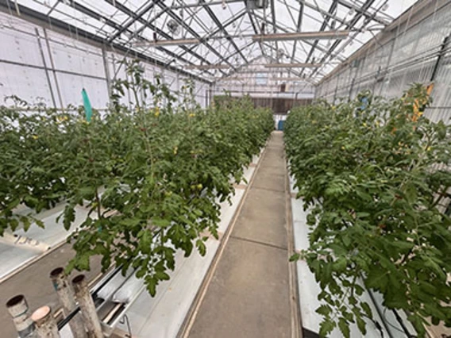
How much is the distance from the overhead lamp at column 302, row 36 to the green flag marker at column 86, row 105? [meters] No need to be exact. roughly 4.63 m
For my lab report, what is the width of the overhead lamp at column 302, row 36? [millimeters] Approximately 153 mm.
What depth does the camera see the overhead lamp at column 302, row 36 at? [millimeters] Somewhere near 4973 mm.
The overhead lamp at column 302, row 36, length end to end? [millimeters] Looks like 2043 mm.
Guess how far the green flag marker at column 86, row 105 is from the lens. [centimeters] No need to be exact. It's 241 cm away.
